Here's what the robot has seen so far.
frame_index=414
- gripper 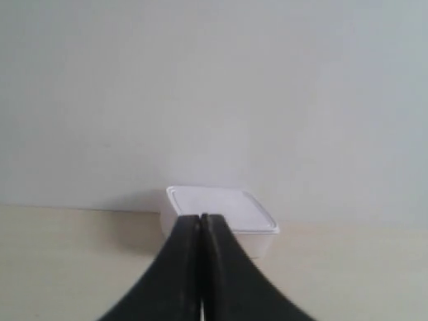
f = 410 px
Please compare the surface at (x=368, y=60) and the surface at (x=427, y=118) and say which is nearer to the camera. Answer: The surface at (x=368, y=60), I think.
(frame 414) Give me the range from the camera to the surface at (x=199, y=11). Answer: The camera is 0.571m from the surface at (x=199, y=11).
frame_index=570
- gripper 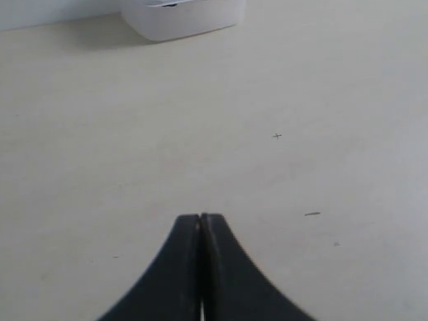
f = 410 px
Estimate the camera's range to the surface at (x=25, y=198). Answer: Around 0.344m.
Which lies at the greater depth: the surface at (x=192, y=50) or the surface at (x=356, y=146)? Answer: The surface at (x=192, y=50) is deeper.
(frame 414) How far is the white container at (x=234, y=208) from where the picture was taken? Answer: It's about 0.711m away.
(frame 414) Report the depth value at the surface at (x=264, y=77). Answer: Close to 0.661m.
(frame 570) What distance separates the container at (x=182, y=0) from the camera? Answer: The depth is 0.549m.
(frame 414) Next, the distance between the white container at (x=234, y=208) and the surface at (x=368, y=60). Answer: Roughly 0.343m.
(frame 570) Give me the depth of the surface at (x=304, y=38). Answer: It's 0.611m away.
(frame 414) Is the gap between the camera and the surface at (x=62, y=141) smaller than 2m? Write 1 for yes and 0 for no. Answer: 1
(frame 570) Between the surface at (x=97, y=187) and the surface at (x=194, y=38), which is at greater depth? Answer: the surface at (x=194, y=38)
